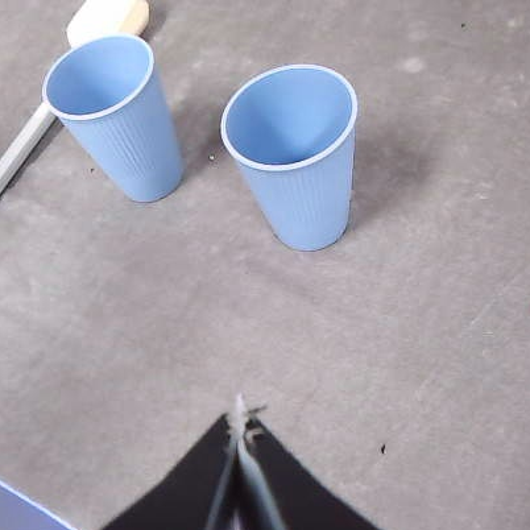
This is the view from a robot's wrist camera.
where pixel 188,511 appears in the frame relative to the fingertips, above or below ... below
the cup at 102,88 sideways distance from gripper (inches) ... left: 4.1
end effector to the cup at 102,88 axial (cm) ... 36.8
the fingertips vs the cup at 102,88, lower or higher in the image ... lower
